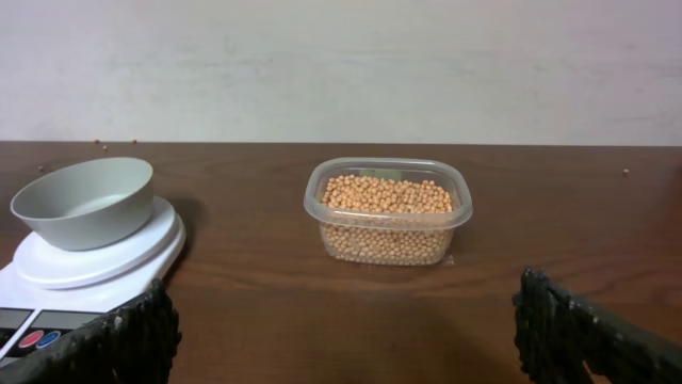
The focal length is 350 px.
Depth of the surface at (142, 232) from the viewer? 34.5 centimetres.
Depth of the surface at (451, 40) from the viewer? 52.6 centimetres.
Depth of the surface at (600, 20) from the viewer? 49.8 centimetres.
